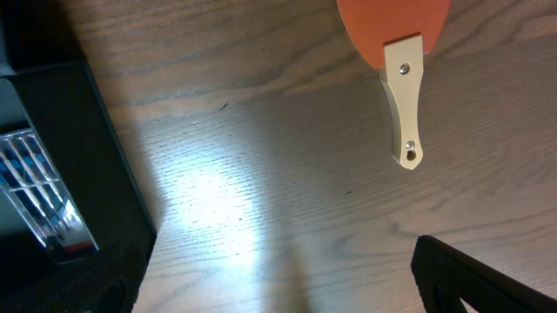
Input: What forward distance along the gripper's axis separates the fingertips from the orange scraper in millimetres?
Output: ~182mm
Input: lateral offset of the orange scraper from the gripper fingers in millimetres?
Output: right: 95mm
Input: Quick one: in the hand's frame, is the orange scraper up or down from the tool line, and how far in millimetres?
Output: up: 72mm
